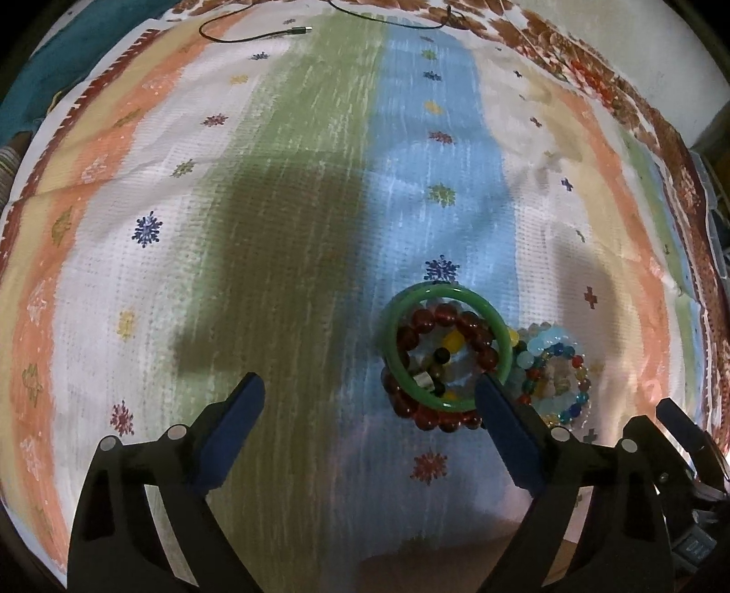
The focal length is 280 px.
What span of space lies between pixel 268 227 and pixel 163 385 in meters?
0.109

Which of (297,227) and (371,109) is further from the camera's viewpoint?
(371,109)

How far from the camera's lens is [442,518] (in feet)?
0.424

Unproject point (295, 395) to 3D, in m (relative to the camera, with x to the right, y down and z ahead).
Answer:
(-0.038, 0.048, 0.134)

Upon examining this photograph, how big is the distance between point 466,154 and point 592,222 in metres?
0.150

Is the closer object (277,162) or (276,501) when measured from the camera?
(276,501)

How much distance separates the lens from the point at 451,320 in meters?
0.154

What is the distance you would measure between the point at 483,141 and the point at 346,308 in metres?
0.195

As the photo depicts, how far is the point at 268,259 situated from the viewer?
14.8 centimetres

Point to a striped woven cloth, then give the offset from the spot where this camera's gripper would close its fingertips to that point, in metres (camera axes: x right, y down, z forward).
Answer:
[297,182], offset (-0.045, -0.110, 0.031)

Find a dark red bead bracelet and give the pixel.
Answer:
[429, 418]

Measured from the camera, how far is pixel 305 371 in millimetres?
138

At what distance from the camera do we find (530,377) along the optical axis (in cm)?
14.9

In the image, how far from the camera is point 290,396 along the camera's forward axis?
0.436 feet

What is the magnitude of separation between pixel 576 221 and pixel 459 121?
0.466 feet

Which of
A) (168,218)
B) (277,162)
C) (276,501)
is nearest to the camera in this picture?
(276,501)

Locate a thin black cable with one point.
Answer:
(299, 30)

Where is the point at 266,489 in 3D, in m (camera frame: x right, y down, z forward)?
(-0.054, 0.098, 0.115)

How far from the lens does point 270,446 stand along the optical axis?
0.123m

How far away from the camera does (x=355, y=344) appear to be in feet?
0.482
